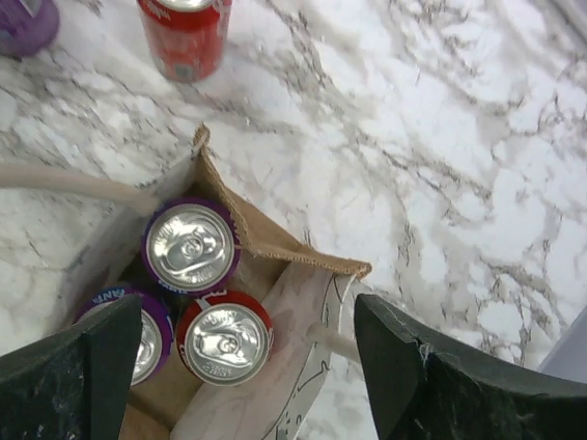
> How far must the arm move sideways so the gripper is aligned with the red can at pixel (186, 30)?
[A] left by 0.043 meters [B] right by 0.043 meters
A
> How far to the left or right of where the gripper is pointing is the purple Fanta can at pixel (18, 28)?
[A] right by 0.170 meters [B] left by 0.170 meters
B
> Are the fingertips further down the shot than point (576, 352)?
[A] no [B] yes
A
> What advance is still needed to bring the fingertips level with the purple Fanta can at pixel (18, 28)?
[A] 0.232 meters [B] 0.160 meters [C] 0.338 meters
A
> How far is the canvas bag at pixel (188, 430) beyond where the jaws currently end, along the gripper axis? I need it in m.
0.014 meters.
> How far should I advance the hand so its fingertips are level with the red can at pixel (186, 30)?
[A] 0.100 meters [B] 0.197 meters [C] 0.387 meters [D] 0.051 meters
B
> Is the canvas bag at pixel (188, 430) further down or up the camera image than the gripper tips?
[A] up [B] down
B
